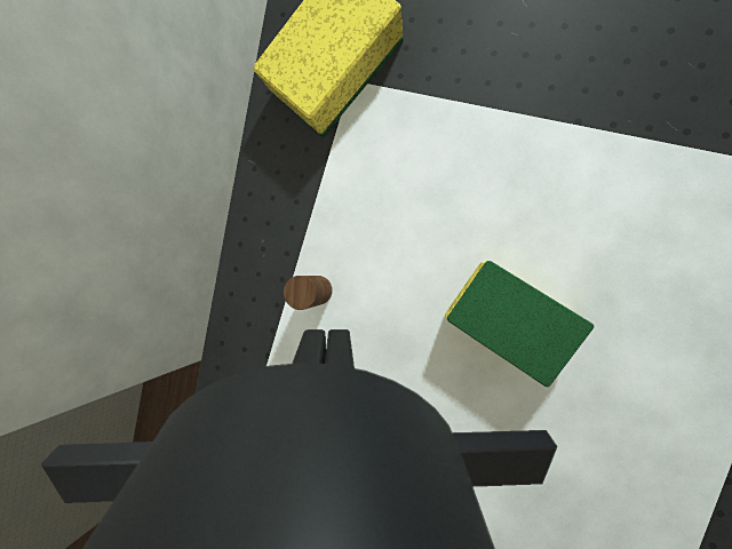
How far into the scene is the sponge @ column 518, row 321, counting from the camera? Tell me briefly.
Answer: I'd say 220 millimeters.
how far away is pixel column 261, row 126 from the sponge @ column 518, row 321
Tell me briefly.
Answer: Best guess: 289 millimeters.
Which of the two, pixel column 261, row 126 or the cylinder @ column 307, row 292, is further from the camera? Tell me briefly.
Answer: It's pixel column 261, row 126.
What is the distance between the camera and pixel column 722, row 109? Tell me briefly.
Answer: Roughly 225 millimeters.
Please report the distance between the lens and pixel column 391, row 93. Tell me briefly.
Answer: That's 269 millimeters.
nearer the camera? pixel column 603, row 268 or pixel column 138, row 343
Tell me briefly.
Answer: I'd say pixel column 603, row 268.
